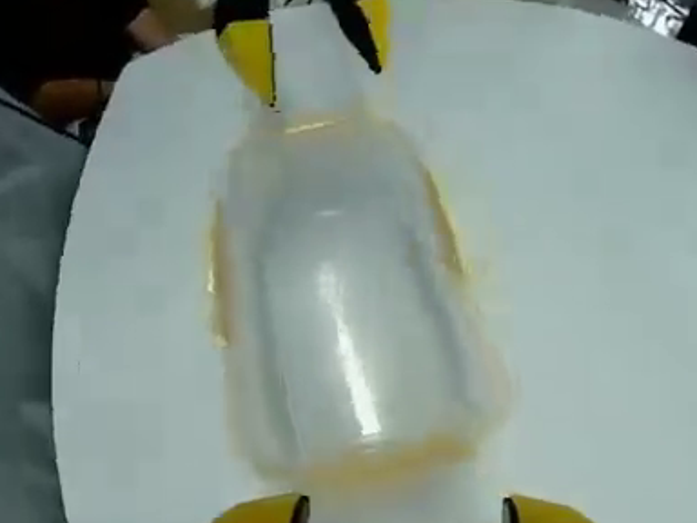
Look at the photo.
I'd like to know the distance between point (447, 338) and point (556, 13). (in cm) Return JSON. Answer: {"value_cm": 62.4}
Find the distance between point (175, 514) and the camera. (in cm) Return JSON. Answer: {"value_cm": 17.2}
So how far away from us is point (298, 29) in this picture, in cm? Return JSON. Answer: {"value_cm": 42.6}
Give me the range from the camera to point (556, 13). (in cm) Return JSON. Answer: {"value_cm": 48.6}
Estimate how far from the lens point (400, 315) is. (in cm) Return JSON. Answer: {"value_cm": 22.7}
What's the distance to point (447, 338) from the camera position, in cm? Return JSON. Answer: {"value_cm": 21.7}
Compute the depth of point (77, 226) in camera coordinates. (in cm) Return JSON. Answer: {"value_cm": 28.8}
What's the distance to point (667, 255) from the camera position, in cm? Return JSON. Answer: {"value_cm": 23.9}
